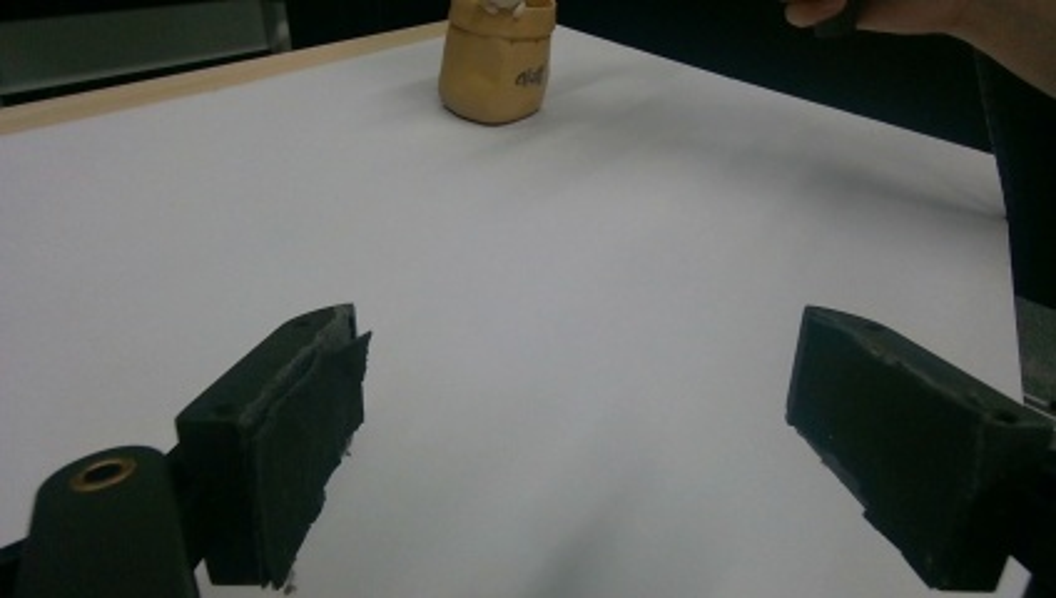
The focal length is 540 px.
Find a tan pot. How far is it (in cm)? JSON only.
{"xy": [496, 46], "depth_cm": 35.7}
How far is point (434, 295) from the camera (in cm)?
24.7
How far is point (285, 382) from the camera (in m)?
0.071
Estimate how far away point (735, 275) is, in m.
0.290
